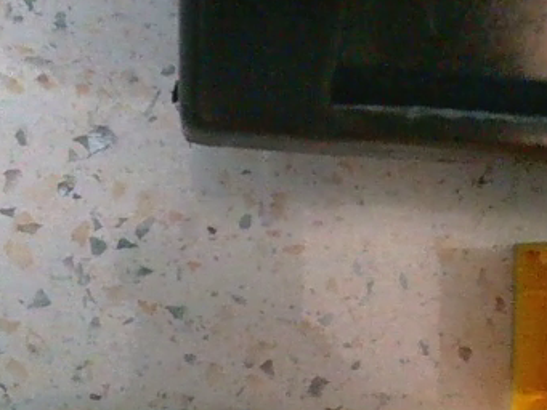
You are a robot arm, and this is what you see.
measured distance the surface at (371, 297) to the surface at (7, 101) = 2.5 in
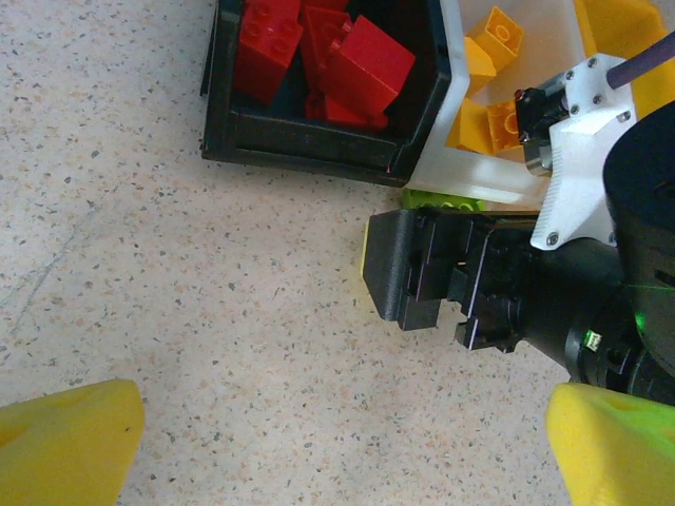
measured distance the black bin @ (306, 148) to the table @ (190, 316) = 4.2 in
